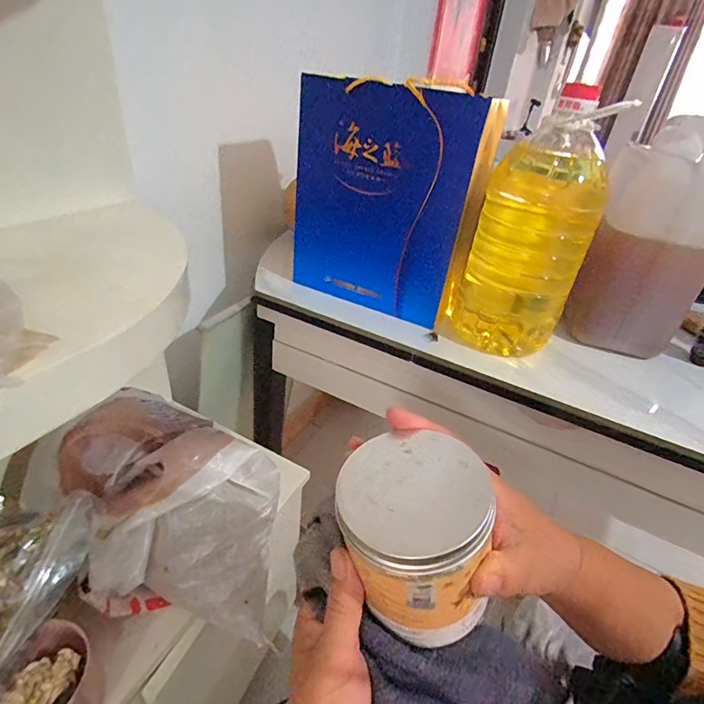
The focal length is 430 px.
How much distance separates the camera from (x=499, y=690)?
26.5 centimetres

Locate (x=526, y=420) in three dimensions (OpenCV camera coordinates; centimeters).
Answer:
(25.5, 10.0, 63.1)

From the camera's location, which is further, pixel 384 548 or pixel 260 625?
pixel 260 625

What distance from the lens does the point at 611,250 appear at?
63.7 centimetres

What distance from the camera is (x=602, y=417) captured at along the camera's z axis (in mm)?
551

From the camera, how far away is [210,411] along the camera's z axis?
0.809m

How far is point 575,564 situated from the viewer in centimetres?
28.2

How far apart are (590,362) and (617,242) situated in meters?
0.179

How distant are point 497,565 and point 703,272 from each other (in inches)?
24.09

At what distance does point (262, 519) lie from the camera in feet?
1.675

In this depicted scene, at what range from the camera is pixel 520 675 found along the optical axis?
0.278 meters

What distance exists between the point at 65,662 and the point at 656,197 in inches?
35.79

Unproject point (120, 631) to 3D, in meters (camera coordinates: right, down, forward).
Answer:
(-0.261, 0.315, 0.485)

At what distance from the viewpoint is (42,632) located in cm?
43.0

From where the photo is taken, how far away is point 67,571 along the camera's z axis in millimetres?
376

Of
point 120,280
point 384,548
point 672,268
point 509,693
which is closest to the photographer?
point 384,548

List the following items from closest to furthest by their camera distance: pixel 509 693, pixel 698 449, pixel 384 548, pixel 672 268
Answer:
pixel 384 548 < pixel 509 693 < pixel 698 449 < pixel 672 268

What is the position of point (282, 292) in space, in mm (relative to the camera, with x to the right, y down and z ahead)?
(-118, -101, 737)

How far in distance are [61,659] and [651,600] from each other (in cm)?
52.9

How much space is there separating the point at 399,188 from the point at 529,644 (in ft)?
1.798

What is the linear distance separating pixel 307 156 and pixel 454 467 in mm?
560

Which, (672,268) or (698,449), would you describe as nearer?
(698,449)

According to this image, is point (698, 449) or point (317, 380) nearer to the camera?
point (698, 449)
